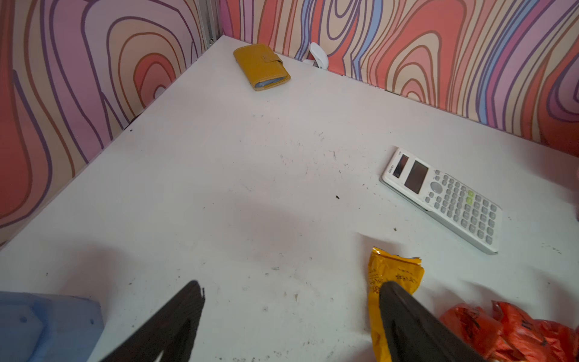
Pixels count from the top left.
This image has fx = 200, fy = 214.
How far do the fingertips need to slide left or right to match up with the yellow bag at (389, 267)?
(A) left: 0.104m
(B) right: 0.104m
B
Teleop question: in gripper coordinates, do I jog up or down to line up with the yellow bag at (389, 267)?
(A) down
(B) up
A
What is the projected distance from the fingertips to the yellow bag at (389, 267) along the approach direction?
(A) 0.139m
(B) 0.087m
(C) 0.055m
B
